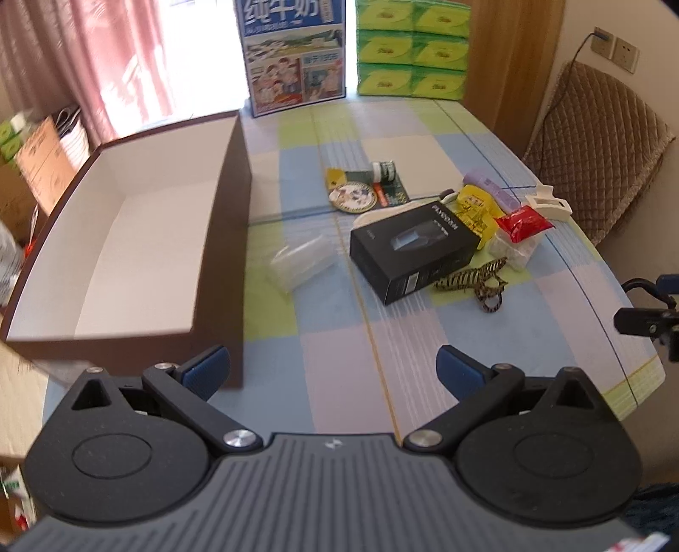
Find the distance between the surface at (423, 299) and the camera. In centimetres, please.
32.9
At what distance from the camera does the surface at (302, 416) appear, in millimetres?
255
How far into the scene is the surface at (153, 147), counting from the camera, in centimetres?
39.9
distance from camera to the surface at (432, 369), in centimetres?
27.9
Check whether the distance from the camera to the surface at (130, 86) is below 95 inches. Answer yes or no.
Yes
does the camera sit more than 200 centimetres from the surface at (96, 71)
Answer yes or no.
No
